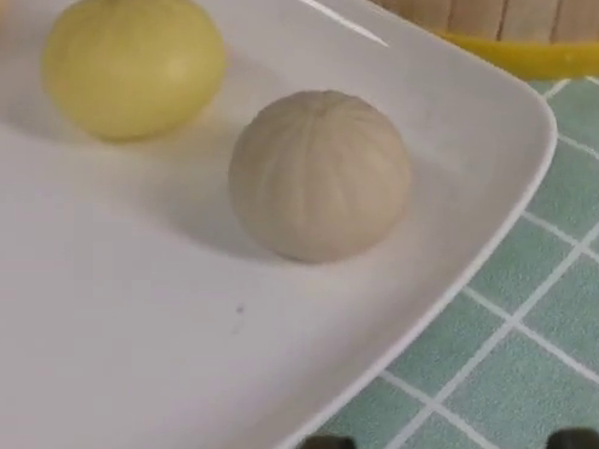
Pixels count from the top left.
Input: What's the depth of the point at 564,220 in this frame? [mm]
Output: About 342 mm.
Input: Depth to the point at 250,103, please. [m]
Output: Looks like 0.367 m.
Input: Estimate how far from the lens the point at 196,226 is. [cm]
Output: That's 32.8 cm.
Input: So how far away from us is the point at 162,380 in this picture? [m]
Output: 0.289 m or so.
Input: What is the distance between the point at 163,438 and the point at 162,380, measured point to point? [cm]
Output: I get 1.8 cm.
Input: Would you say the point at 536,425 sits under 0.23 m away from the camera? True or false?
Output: False.
